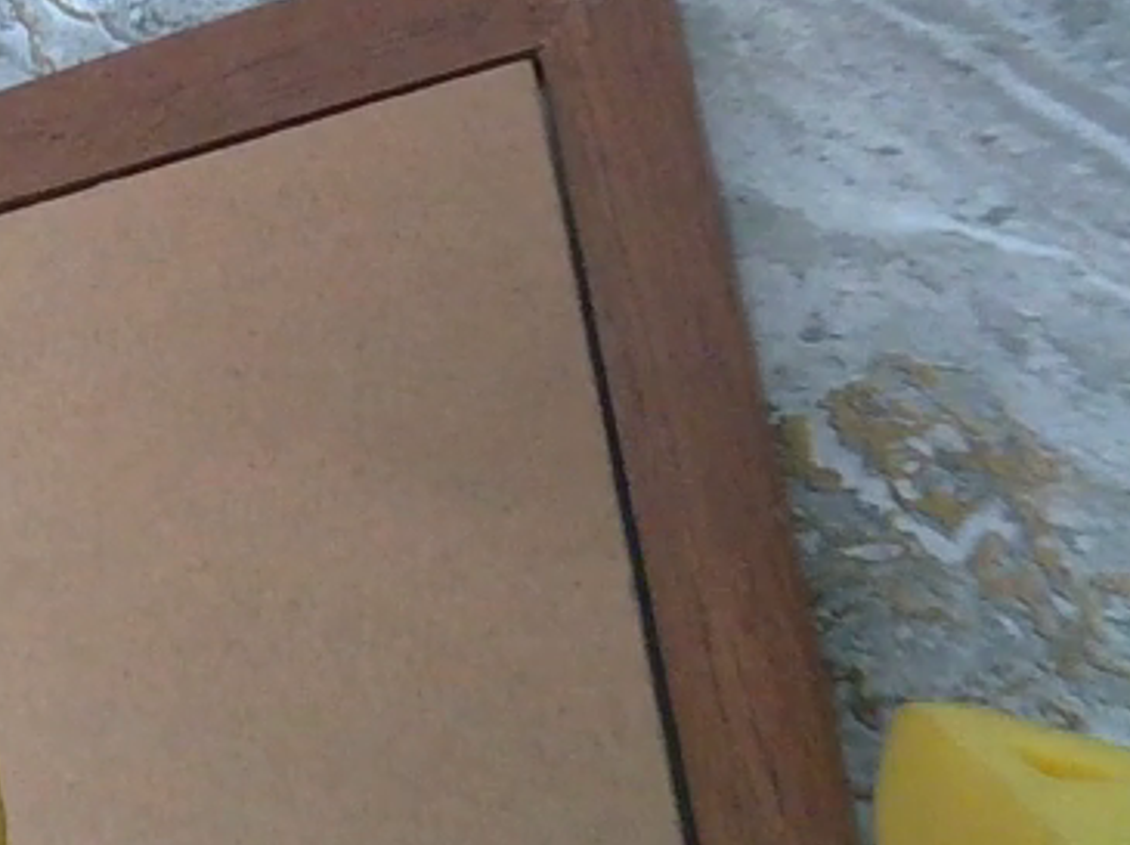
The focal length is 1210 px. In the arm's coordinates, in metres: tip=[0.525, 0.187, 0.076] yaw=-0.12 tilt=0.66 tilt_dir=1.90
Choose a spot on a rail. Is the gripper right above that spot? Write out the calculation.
Rail: at (701, 468)
Where the gripper would land: (570, 679)
Offset right in the image: about 0.015 m
Offset up in the image: about 0.023 m
Image right, in the arm's axes = (cos(yaw), sin(yaw)) = (cos(-0.12), sin(-0.12)) = (0.993, -0.120)
Image up, in the arm's axes = (-sin(yaw), cos(yaw)) = (0.120, 0.993)
Move = offset right * image right + offset up * image up = 0.015 * (0.993, -0.120) + 0.023 * (0.120, 0.993) = (0.018, 0.021) m
Goal = tip + move = (0.525, 0.187) + (0.018, 0.021) = (0.543, 0.208) m
Length of the move = sqrt(0.018^2 + 0.021^2) = 0.028 m
Lined up (within 0.02 m)? 0.028 >= 0.02, so no
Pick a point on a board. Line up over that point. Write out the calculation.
Board: at (143, 558)
Where the gripper would land: (570, 679)
Offset right in the image: about -0.055 m
Offset up in the image: about 0.014 m
Image right, in the arm's axes = (cos(yaw), sin(yaw)) = (cos(-0.12), sin(-0.12)) = (0.993, -0.120)
Image up, in the arm's axes = (-sin(yaw), cos(yaw)) = (0.120, 0.993)
Move = offset right * image right + offset up * image up = -0.055 * (0.993, -0.120) + 0.014 * (0.120, 0.993) = (-0.053, 0.021) m
Goal = tip + move = (0.525, 0.187) + (-0.053, 0.021) = (0.472, 0.208) m
Length of the move = sqrt((-0.053)^2 + 0.021^2) = 0.057 m
Lined up before the move (within 0.02 m)? 0.057 >= 0.02, so no
